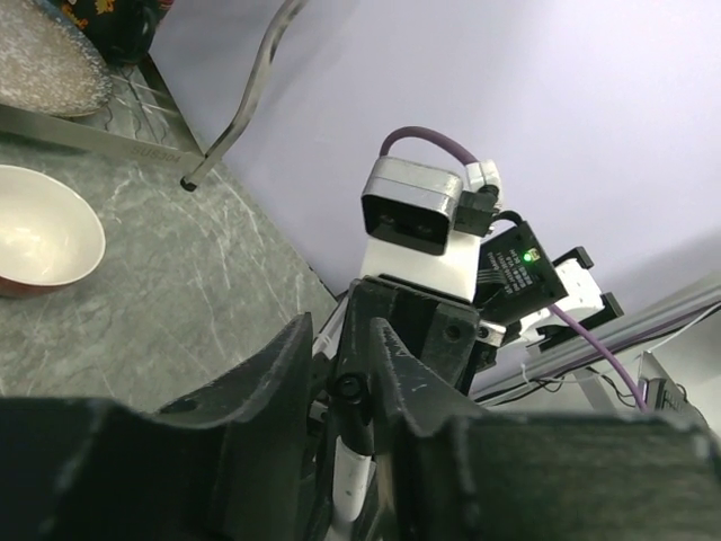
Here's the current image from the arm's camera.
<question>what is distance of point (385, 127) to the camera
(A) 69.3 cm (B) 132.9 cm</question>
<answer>(A) 69.3 cm</answer>
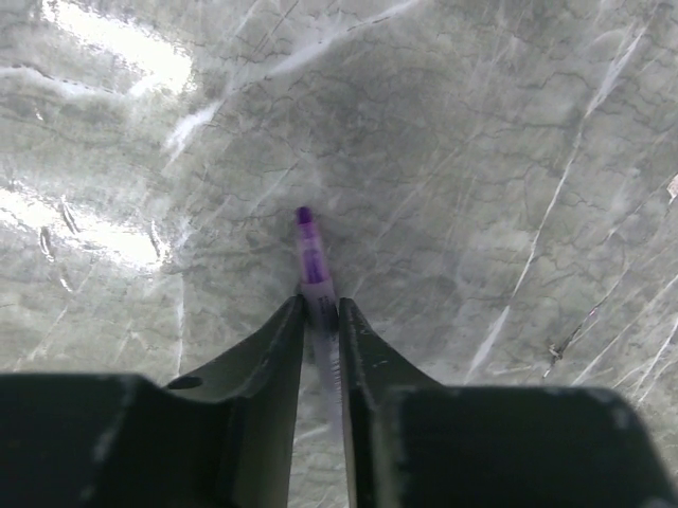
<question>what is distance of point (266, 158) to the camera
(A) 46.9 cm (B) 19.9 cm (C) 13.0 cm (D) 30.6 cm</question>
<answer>(C) 13.0 cm</answer>
